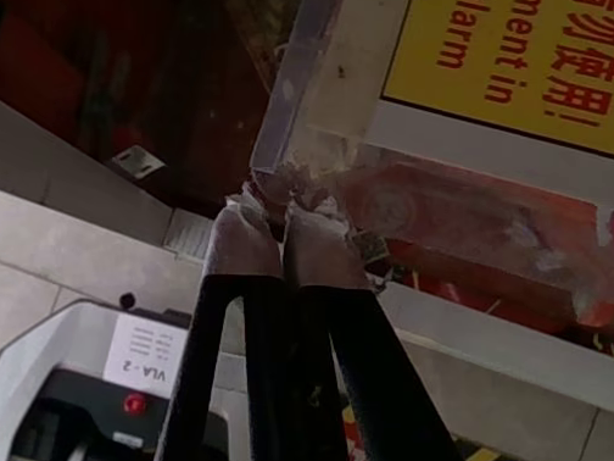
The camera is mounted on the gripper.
Which has the larger distance to the camera, point (x=149, y=210) or point (x=16, y=348)?
Answer: point (x=16, y=348)
Which has the larger distance to the camera, point (x=59, y=164) or point (x=148, y=211)?
Answer: point (x=148, y=211)
Which has the larger distance to the camera, point (x=76, y=187) or point (x=43, y=309)?
Answer: point (x=43, y=309)
Quick one: depth of point (x=33, y=227)? Roughly is fine.
Answer: about 49 inches
How far is it from point (x=59, y=164) over to point (x=149, y=210)? Roughly is fine.
Answer: about 4 inches
